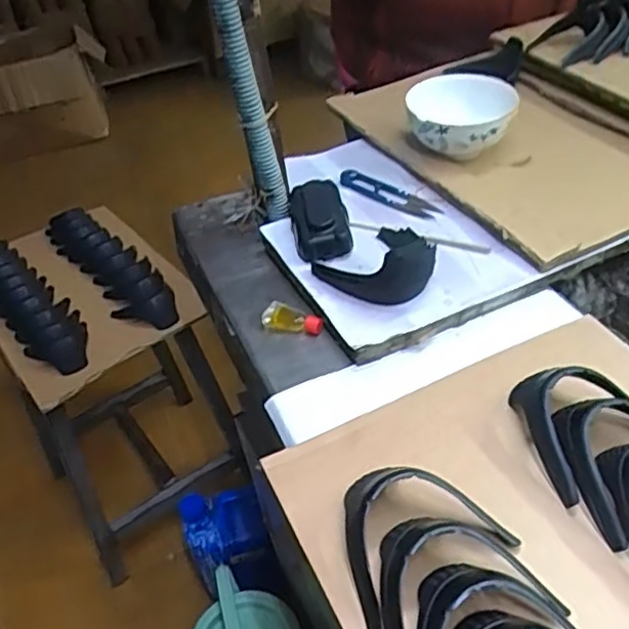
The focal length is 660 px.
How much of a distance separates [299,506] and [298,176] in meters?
0.417

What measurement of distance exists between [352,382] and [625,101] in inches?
17.15

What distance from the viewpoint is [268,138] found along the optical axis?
613 millimetres

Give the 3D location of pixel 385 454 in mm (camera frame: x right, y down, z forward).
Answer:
(49, 96, 450)

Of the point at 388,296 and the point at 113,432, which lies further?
the point at 113,432

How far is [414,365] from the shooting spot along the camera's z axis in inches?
21.54

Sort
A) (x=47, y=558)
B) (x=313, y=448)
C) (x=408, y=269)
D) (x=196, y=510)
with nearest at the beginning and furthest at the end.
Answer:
(x=313, y=448)
(x=408, y=269)
(x=196, y=510)
(x=47, y=558)

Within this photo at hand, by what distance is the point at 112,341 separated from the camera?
97.5 cm

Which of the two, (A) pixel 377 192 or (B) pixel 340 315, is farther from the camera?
(A) pixel 377 192

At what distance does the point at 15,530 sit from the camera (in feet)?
4.679

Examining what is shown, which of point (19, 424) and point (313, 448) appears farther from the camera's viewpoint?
point (19, 424)

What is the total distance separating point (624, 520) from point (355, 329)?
236mm

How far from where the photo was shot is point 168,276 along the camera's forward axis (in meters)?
1.051

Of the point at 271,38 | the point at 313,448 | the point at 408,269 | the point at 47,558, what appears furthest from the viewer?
the point at 271,38

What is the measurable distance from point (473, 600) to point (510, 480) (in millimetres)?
94

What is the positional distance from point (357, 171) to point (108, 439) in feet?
3.132

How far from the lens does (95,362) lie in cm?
94.1

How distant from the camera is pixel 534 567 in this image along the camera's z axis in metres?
0.386

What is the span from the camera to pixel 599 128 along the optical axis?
73.1cm

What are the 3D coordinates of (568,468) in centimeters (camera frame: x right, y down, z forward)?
(16.0, 9.8, 41.6)

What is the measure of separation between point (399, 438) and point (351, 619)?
0.126m

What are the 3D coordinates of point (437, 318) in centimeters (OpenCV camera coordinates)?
(10.2, 0.3, 54.2)

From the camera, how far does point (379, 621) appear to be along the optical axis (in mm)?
364
